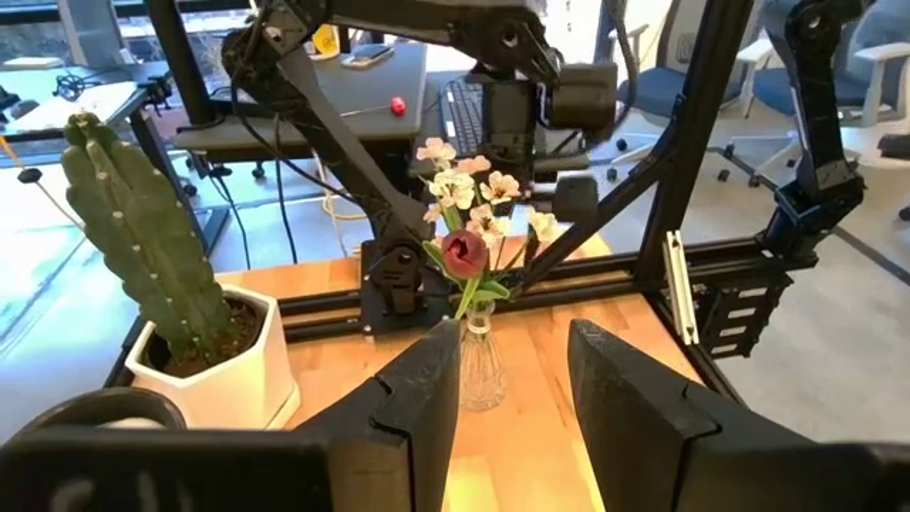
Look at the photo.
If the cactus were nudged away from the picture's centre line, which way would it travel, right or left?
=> left
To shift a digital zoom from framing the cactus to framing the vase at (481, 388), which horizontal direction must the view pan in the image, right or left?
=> right
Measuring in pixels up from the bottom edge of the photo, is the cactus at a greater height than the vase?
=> yes
